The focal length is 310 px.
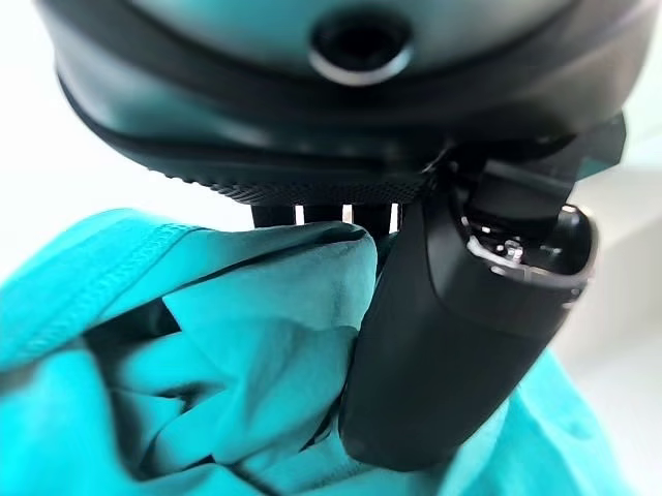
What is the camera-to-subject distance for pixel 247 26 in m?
0.043

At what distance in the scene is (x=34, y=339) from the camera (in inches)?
3.55

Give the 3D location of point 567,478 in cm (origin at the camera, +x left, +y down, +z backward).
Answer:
(-6.9, 6.8, -9.7)

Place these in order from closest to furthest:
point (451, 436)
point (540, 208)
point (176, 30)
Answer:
point (176, 30) → point (540, 208) → point (451, 436)

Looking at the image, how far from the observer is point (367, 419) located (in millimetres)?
90

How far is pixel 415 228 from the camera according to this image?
0.235ft

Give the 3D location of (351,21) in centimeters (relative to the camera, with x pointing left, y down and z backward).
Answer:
(-0.1, -3.3, -4.3)

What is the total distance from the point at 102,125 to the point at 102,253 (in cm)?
4.9

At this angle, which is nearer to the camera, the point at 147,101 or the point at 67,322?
the point at 147,101

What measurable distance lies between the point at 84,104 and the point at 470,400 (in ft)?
0.340

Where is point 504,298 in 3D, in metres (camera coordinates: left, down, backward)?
(-0.031, 0.007, -0.061)

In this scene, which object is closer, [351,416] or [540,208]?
[540,208]

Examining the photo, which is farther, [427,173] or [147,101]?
[427,173]

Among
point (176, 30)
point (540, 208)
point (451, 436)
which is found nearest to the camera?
point (176, 30)

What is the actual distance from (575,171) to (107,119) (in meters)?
0.092

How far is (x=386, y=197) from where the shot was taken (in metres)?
0.095

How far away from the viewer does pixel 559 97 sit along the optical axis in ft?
0.197

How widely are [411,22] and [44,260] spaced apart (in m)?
0.115

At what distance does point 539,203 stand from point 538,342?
0.095 ft

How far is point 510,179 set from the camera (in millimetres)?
66

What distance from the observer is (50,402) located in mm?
89

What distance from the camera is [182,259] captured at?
8.9 cm
